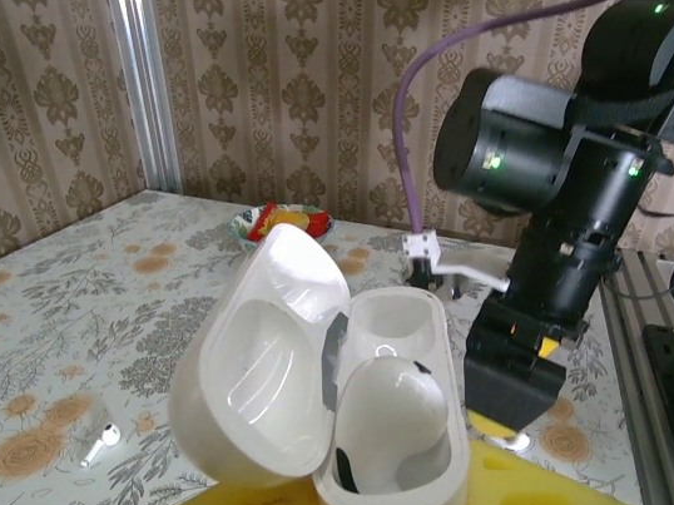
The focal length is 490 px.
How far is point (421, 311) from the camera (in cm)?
10.4
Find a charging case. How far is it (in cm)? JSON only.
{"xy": [285, 377], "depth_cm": 7.9}
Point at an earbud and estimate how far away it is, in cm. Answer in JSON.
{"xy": [109, 436], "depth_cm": 35.1}
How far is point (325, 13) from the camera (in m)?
0.651
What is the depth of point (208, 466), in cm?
6.6
